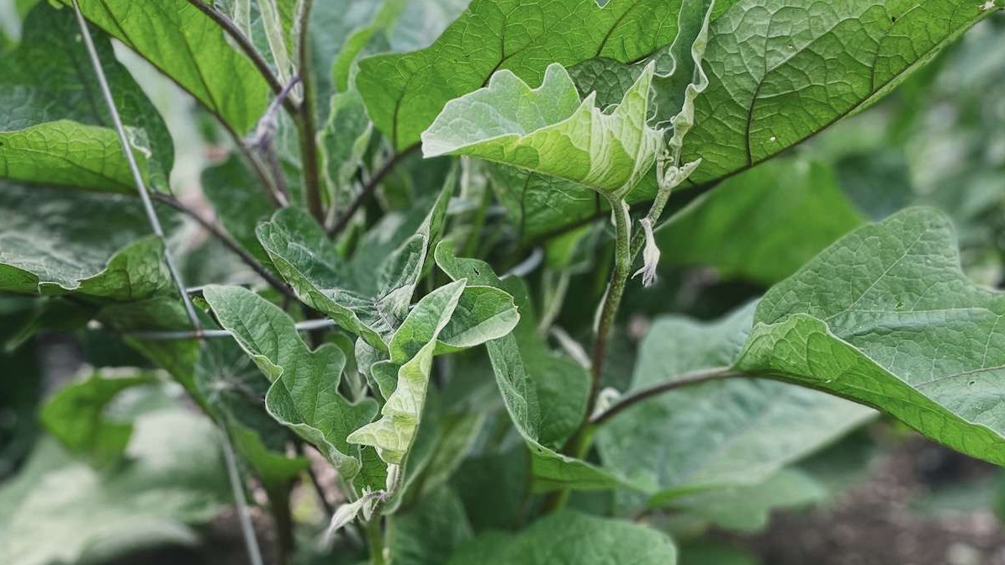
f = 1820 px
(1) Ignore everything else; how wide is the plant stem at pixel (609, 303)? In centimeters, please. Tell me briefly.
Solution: The width across the plant stem at pixel (609, 303) works out to 0.7 centimetres.
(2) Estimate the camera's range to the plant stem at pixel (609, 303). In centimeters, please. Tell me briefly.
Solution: The distance from the camera to the plant stem at pixel (609, 303) is 77.4 centimetres.
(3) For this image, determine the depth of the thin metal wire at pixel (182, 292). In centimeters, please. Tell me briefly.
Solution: The thin metal wire at pixel (182, 292) is at a depth of 79.2 centimetres.
